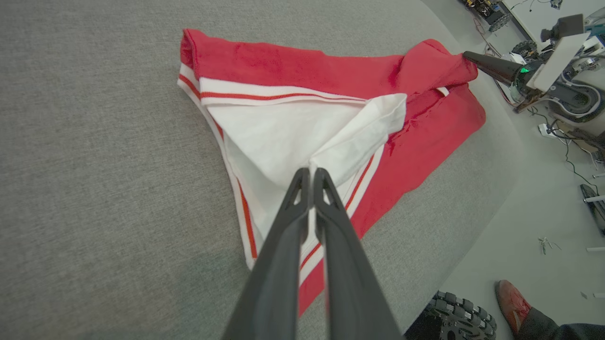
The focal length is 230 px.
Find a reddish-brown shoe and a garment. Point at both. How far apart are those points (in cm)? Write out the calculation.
Reddish-brown shoe: at (515, 307), depth: about 72.9 cm
Garment: at (364, 117), depth: about 16.1 cm
Gap across the image: about 85.3 cm
Depth gap = 72.9 - 16.1 = 56.8 cm
Straight-line distance = sqrt(gap across the image^2 + depth gap^2) = sqrt(85.3^2 + 56.8^2) = 102.5 cm
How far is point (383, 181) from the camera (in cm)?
21.9
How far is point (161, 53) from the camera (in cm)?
18.3
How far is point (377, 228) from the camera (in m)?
0.22
